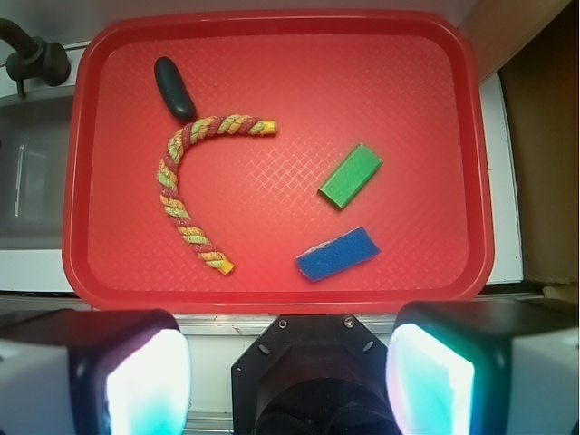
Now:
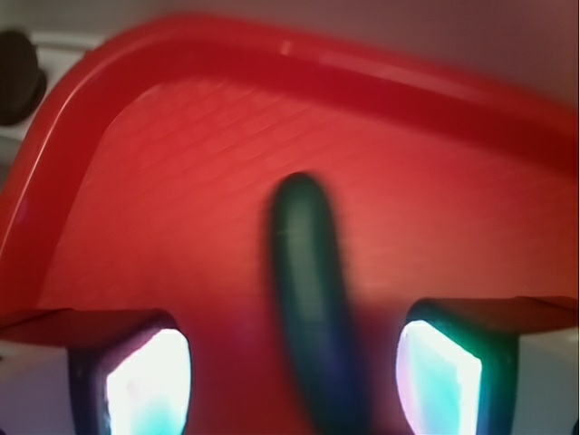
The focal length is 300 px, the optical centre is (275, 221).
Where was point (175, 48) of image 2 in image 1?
[100, 41]
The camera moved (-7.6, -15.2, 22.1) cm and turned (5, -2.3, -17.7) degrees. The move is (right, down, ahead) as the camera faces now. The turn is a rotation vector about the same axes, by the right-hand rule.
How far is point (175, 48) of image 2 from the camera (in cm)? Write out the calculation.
Match in image 1: (100, 41)
Lens distortion: too large to triangulate
Estimated depth ≈ 11.5 cm
